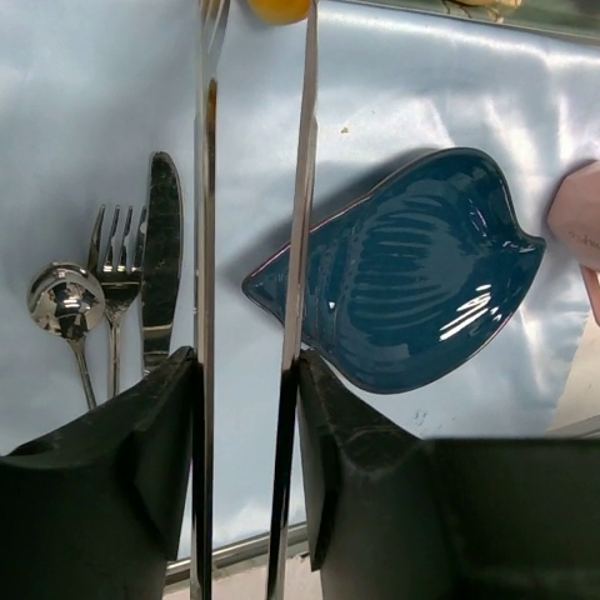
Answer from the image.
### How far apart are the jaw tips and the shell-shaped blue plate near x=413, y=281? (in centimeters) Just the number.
18.7

